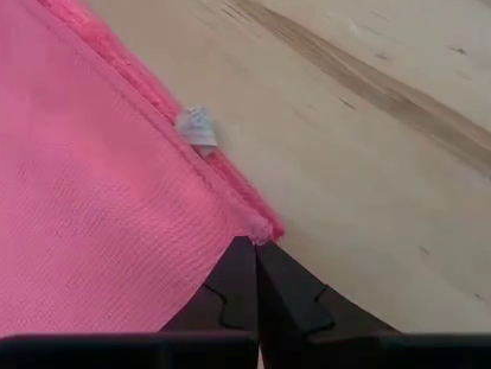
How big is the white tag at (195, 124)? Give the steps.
Real size ≈ 2.0 cm
Edges: (182, 111), (217, 145)
Apparent size = sqrt((217 - 182)^2 + (145 - 111)^2) = 49 px
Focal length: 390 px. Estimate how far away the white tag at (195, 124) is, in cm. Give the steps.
Distance = focal length * real size / apparent size = 390 * 2.0 / 49 = 15.9 cm
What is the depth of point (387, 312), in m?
0.128
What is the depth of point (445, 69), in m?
0.139
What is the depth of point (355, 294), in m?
0.130
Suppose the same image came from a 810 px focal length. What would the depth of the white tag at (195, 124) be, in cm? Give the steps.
Distance = focal length * real size / apparent size = 810 * 2.0 / 49 = 33.1 cm
